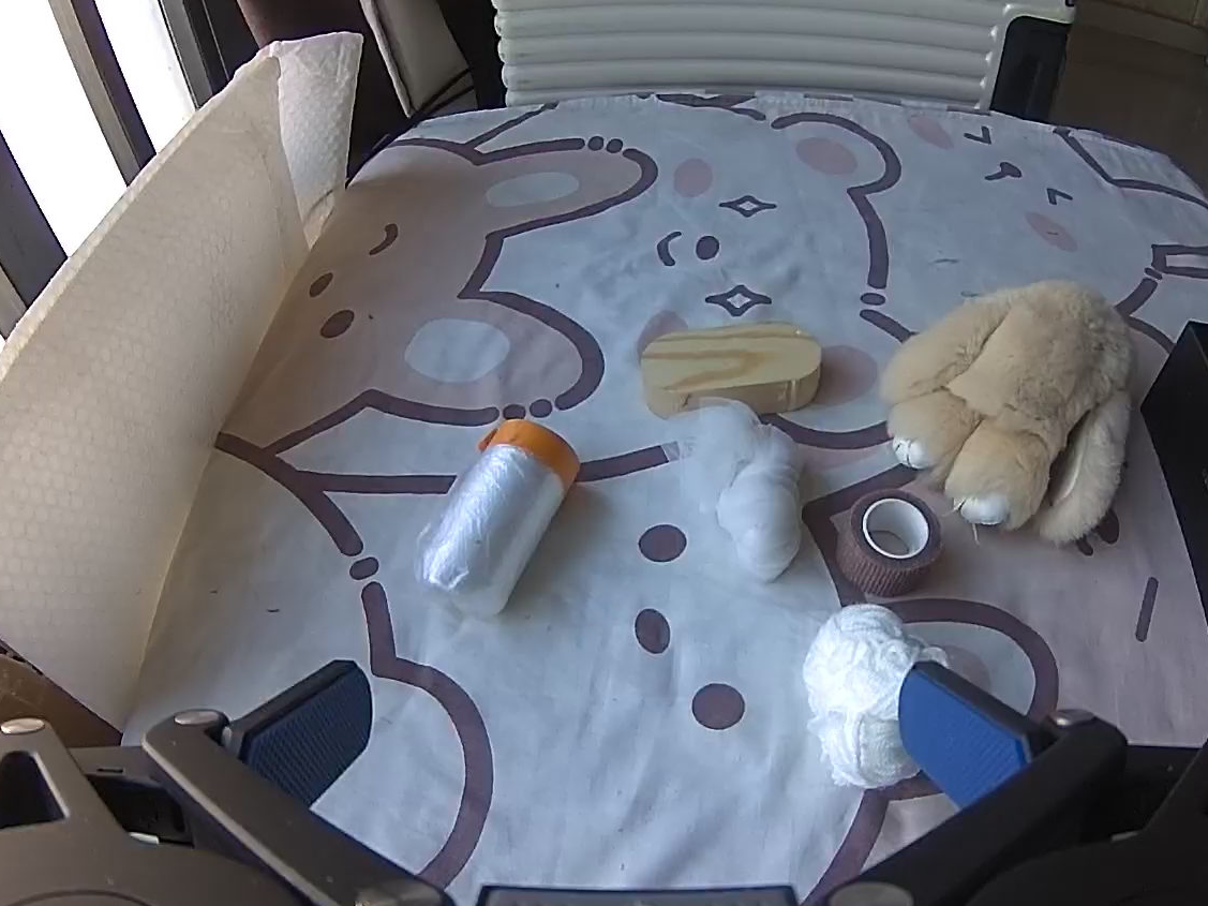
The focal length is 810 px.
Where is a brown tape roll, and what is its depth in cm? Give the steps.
Position in the image: (890, 539)
Edges: (847, 517), (929, 567)
Span in the image = √((929 − 847)² + (567 − 517)²) = 96 px
Real span ≈ 4.2 cm
Depth = focal length × real span ÷ span in the image = 810 × 4.2 ÷ 96 = 35.4 cm
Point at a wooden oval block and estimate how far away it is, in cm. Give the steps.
Position in the image: (758, 365)
Edges: (641, 372), (820, 366)
Span in the image = √((820 − 641)² + (372 − 366)²) = 179 px
Real span ≈ 9.1 cm
Depth = focal length × real span ÷ span in the image = 810 × 9.1 ÷ 179 = 41.2 cm
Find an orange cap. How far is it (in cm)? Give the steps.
Position in the image: (532, 437)
Edges: (494, 429), (578, 467)
Span in the image = √((578 − 494)² + (467 − 429)²) = 92 px
Real span ≈ 4.3 cm
Depth = focal length × real span ÷ span in the image = 810 × 4.3 ÷ 92 = 37.9 cm
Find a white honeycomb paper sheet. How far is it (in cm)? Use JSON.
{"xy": [49, 510], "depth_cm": 29.0}
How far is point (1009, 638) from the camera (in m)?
0.327
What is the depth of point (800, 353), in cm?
40.4
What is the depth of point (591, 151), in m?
0.571
